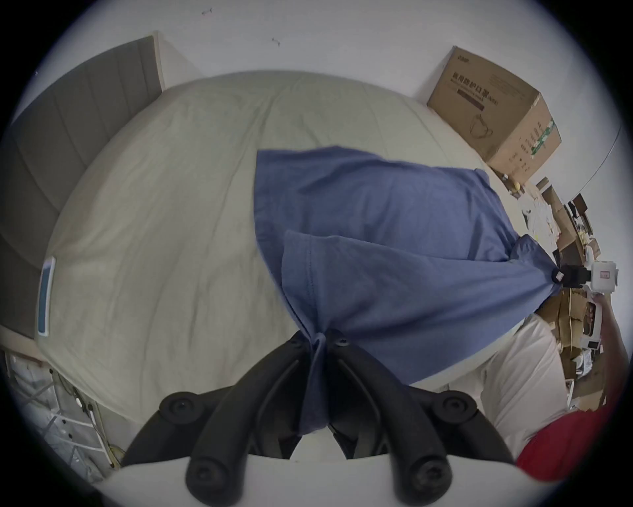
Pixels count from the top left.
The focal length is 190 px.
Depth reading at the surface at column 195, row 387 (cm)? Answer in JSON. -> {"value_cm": 13.2}
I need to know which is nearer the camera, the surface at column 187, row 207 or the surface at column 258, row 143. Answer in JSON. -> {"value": "surface at column 187, row 207"}
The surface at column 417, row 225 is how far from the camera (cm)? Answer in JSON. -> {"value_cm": 23.3}
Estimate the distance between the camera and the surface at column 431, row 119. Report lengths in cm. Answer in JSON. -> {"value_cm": 58.1}
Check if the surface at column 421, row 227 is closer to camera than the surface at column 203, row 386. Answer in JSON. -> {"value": false}
